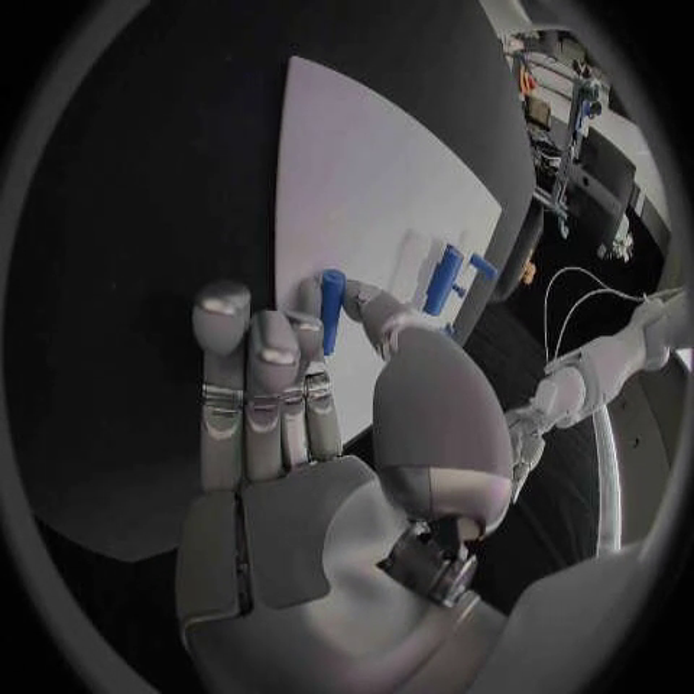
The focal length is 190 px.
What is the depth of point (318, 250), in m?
0.113
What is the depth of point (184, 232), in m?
0.069
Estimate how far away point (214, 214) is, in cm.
7.4
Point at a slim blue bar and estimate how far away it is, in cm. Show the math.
Pixel: (447, 271)
Edges: (429, 312), (455, 249)
Span in pixels = √((455 - 429)² + (312 - 249)²) = 68 px
Real span ≈ 5.9 cm
Depth = focal length · real span / span in pixels = 190 · 5.9 / 68 = 16.5 cm
